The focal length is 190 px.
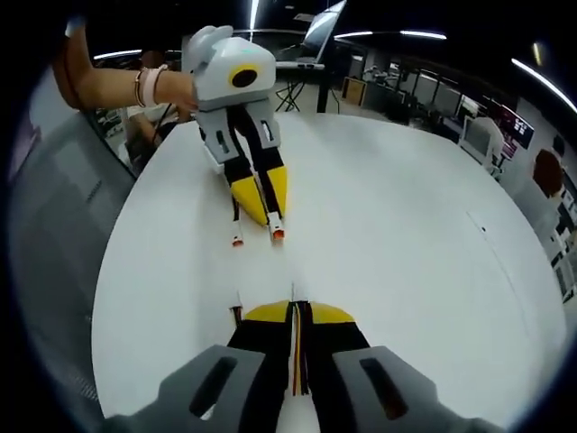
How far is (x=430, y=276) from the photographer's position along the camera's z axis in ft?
0.535

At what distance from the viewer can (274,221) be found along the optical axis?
0.177m

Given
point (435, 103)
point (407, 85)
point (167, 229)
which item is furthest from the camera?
point (407, 85)

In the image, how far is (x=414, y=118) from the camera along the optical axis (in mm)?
3408

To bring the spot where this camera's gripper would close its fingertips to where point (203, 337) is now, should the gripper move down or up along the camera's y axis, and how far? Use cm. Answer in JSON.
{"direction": "down", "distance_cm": 3.7}

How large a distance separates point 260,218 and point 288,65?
45.9cm

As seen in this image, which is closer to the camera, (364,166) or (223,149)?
(223,149)

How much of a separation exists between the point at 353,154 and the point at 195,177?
0.277 metres

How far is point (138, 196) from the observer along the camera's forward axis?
20.8 centimetres

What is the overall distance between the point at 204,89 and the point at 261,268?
167 mm

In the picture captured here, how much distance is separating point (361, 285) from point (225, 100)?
0.701ft

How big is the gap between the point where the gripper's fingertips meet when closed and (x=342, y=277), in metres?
0.046

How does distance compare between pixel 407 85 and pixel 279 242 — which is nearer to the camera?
pixel 279 242

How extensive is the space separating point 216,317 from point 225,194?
0.482ft

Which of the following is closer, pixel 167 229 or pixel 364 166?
pixel 167 229

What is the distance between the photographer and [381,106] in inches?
146.66

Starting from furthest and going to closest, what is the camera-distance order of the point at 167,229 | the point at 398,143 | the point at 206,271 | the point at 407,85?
the point at 407,85 > the point at 398,143 > the point at 167,229 > the point at 206,271

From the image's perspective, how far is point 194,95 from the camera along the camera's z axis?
0.133 m

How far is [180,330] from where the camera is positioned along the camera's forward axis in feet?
0.364

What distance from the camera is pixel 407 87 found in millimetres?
3208

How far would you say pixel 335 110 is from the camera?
3.006 metres

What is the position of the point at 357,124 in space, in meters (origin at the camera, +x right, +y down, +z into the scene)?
(0.183, -0.271, 0.483)

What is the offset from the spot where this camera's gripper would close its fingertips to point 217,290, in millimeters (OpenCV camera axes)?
(-76, 6, 14)

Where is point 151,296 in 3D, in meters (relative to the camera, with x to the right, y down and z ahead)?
(-0.129, 0.072, 0.124)

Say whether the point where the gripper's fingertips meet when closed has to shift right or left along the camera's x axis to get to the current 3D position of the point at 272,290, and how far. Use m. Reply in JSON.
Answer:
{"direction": "left", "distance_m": 0.029}

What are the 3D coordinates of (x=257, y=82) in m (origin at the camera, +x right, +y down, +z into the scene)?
(-0.034, -0.124, 0.140)

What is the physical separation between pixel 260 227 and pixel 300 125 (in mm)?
322
